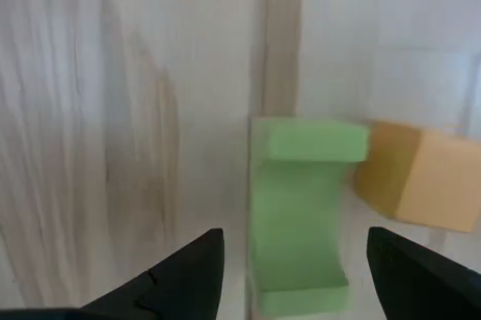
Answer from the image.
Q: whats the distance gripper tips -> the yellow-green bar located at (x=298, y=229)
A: 0.009 m from the fingertips.
